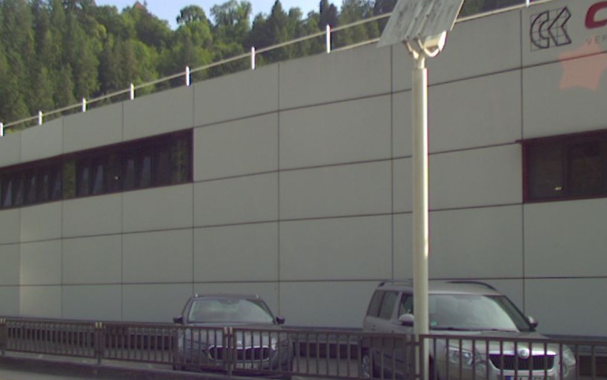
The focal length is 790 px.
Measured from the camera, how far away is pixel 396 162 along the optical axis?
704 inches

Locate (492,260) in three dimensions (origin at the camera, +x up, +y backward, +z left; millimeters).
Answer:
(-1391, -16112, -3799)

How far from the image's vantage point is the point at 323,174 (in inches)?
741

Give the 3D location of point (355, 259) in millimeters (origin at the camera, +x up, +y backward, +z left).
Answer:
(-1562, -18129, -1182)

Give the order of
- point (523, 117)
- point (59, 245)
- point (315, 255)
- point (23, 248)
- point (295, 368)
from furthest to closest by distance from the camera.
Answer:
point (23, 248) → point (59, 245) → point (315, 255) → point (523, 117) → point (295, 368)

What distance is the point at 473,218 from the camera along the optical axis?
16.6 m

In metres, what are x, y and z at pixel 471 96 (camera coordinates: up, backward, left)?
(1.86, -16.89, -3.47)

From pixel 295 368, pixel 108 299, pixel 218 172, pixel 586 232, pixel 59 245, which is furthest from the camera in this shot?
pixel 59 245

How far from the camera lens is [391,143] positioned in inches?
707

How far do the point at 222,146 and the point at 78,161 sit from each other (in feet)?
22.5

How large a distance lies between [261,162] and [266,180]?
1.62 feet

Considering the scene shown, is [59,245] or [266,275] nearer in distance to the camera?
[266,275]

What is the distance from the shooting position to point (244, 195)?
2009cm

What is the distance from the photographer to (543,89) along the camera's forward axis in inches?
630

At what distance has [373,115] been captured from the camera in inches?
720

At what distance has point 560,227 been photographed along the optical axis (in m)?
15.5

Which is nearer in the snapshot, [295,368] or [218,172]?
[295,368]

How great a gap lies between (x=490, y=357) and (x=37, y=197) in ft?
68.6

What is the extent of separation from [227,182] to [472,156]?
6.63 meters

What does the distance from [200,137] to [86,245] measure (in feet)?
18.3

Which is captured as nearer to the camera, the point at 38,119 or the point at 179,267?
the point at 179,267

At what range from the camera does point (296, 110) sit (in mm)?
19446

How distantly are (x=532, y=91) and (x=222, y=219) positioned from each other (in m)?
8.31
